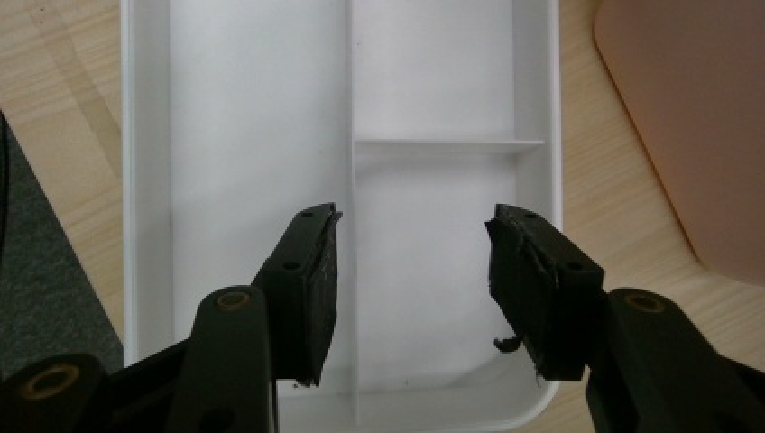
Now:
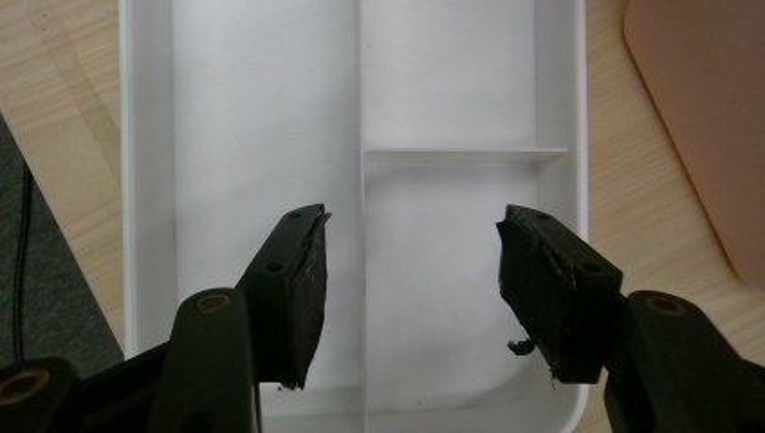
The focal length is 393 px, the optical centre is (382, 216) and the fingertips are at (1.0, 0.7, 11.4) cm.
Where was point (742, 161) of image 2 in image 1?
[700, 153]
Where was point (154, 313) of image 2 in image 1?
[153, 305]
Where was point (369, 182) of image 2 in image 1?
[360, 174]
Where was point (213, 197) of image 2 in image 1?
[210, 190]
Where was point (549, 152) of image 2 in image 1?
[527, 144]
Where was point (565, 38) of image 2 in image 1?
[540, 39]
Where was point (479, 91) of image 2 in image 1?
[462, 87]
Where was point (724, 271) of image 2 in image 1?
[687, 256]
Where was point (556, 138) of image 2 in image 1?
[533, 130]
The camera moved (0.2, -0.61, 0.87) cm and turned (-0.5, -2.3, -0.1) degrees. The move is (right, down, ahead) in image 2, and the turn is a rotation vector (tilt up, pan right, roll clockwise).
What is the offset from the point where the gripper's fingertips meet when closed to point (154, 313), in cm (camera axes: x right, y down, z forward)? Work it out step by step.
Same point in image 1: (153, 305)
Lens distortion: small
Corrected for the turn = (153, 305) rotated by (0.5, 2.3, 0.1) degrees = (174, 299)
Shift in x = 174 - 154 = 20 px
Pixels from centre = 174 - 382 = -208 px
Depth = (focal length × move right - pixels from centre × move ahead) / shift = (393 × 0.2 - (-208) × 0.87) / 20 = (78.6 - (-180.96)) / 20 = 259.56 / 20 = 13.0 cm
Right of the camera = (x - centre x) × depth / focal length = (154 - 382) × 13.0 / 393 = -7.5 cm
Down from the camera = (y - centre y) × depth / focal length = (313 - 216) × 13.0 / 393 = 3.2 cm
Offset = (right, down, depth) - fingertips = (-7.5, 3.2, 13.0) - (1.0, 0.7, 11.4) = (-8.5, 2.5, 1.6) cm
Between the fingers? no
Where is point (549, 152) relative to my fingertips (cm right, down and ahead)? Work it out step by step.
Same point in image 1: (527, 144)
Lens distortion: small
Corrected for the turn = (527, 144) rotated by (0.5, 2.3, 0.1) degrees = (546, 140)
Shift in y = 140 - 152 = -12 px
Pixels from centre = 140 - 216 = -76 px
Depth = (focal length × move down - pixels from centre × move ahead) / shift = (393 × (-0.61) - (-76) × 0.87) / (-12) = (-239.73 - (-66.12)) / (-12) = -173.61 / (-12) = 14.5 cm
Right of the camera = (x - centre x) × depth / focal length = (549 - 382) × 14.5 / 393 = 6.2 cm
Down from the camera = (y - centre y) × depth / focal length = (152 - 216) × 14.5 / 393 = -2.4 cm
Offset = (right, down, depth) - fingertips = (6.2, -2.4, 14.5) - (1.0, 0.7, 11.4) = (5.2, -3.1, 3.1) cm
Between the fingers? no
